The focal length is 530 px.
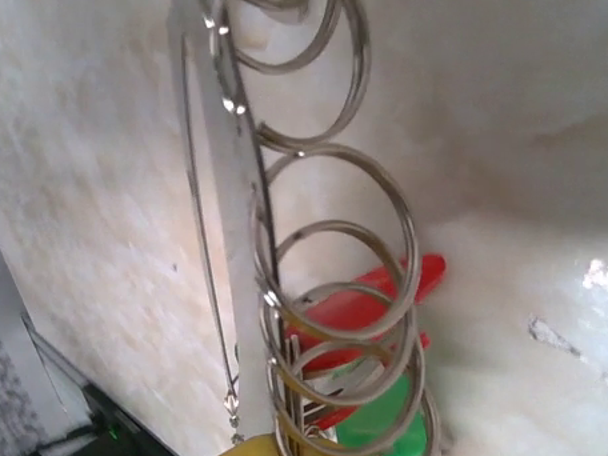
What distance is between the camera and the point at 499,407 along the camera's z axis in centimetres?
13.6

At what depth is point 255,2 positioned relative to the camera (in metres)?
0.136

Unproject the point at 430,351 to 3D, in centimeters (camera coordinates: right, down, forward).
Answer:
(3.6, 3.5, 14.8)

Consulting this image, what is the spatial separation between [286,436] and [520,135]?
2.91 inches

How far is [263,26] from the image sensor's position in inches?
5.84

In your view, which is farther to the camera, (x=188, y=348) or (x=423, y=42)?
(x=188, y=348)

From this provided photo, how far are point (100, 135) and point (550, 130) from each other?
215mm

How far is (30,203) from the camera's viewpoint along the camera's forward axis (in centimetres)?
40.9

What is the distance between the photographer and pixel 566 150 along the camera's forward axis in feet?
0.334

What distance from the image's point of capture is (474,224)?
0.122 metres

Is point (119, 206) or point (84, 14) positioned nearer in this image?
point (84, 14)

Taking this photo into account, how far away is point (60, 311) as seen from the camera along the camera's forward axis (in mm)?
484

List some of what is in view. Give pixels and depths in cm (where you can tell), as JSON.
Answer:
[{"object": "green-tagged key", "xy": [374, 426]}, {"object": "red-tagged key", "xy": [374, 306], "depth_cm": 11.5}]

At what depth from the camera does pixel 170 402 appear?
0.343 metres

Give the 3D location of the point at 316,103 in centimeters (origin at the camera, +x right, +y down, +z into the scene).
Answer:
(0.3, -3.3, 14.4)

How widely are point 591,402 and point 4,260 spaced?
0.695 meters

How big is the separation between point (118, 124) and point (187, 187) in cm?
5.4

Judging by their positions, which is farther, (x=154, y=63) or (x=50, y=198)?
(x=50, y=198)
